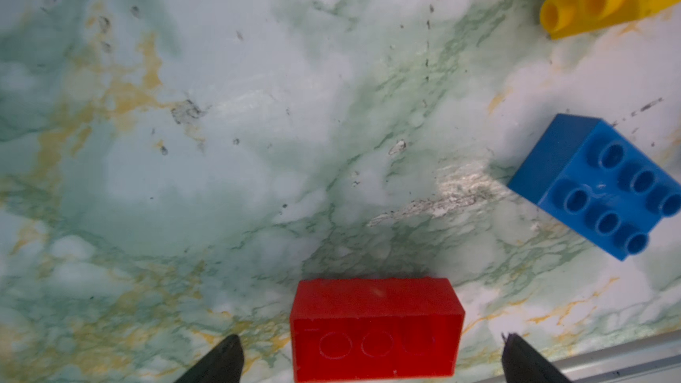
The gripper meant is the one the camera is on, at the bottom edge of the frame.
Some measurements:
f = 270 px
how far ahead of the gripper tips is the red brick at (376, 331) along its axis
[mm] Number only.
8
